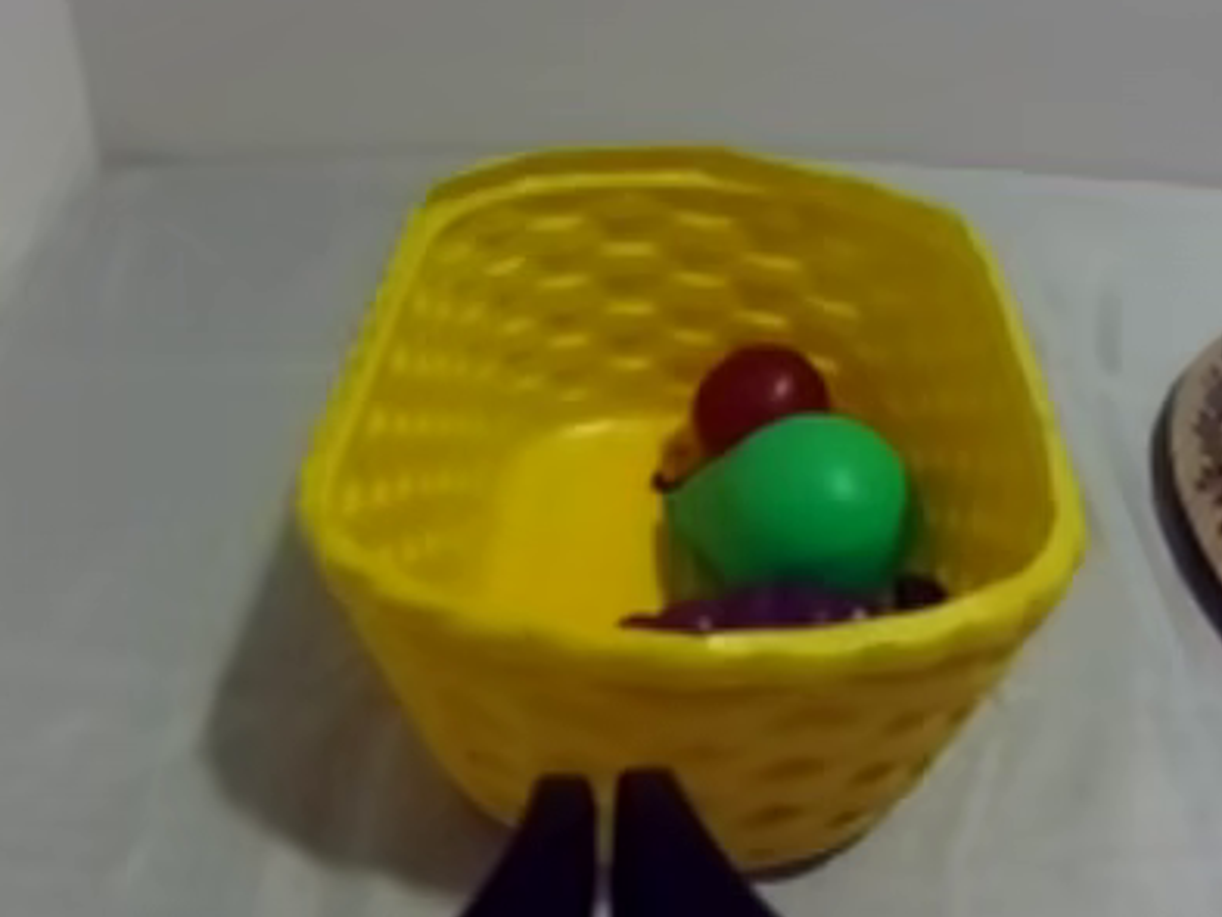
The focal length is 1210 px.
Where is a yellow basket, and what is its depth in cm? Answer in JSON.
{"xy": [775, 728], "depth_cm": 24.5}
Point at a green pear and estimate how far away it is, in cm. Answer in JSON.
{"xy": [782, 502], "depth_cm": 33.9}
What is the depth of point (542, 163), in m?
0.40
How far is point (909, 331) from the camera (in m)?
0.39
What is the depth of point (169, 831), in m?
0.32
